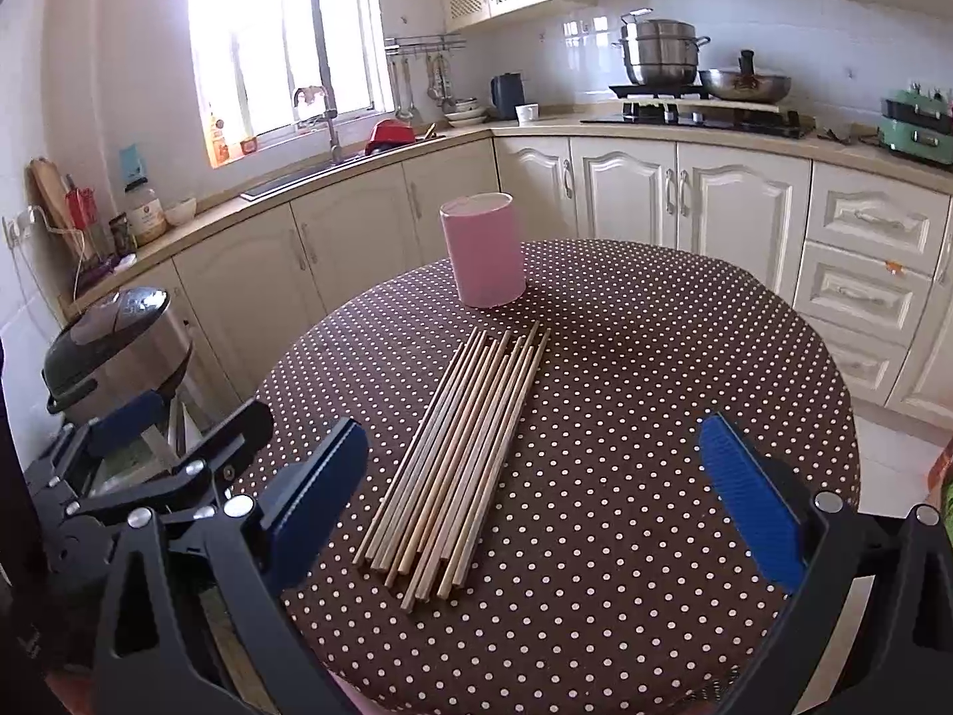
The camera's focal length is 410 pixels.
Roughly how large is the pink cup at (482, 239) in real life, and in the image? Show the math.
Real size ≈ 12.9 cm
Endpoints: (474, 196), (495, 306)
Size in the image = √((495 − 474)² + (306 − 196)²) = 112 px
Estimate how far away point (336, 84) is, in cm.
157.5
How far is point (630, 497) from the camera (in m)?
0.226
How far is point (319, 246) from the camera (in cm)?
117.2
